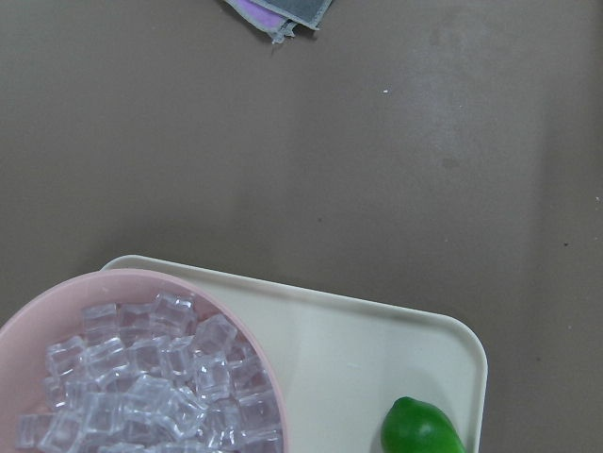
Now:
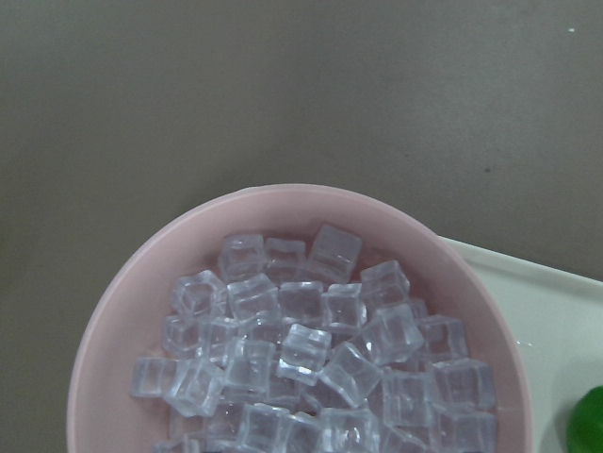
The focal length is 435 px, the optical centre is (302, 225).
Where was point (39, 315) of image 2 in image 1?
out of view
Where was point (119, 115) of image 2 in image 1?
[18, 203]
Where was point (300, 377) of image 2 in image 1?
[142, 419]
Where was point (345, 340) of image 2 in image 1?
[178, 384]
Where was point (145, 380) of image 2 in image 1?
[24, 433]
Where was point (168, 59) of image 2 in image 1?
[55, 150]
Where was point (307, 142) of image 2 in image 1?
[172, 211]
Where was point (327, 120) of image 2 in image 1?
[187, 189]
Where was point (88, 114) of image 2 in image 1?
out of view
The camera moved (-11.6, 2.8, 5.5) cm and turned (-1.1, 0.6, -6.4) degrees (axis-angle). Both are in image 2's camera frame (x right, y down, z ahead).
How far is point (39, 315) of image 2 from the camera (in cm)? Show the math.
In image 1: out of view, so can't triangulate
Depth by eye ≈ 31.0 cm
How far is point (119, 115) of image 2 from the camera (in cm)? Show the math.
In image 1: (18, 203)
Lens distortion: small
With the camera's turn undone = (18, 203) rotated by (1.1, -0.6, 6.4) degrees = (16, 162)
Disparity in x = 16 - 119 = -103 px
Pixels from centre = 16 - 302 = -286 px
Depth = (focal length × move right - pixels from centre × move ahead) / disparity = (435 × (-11.6) - (-286) × 5.5) / (-103) = (-5046 - (-1573)) / (-103) = -3473 / (-103) = 33.7 cm
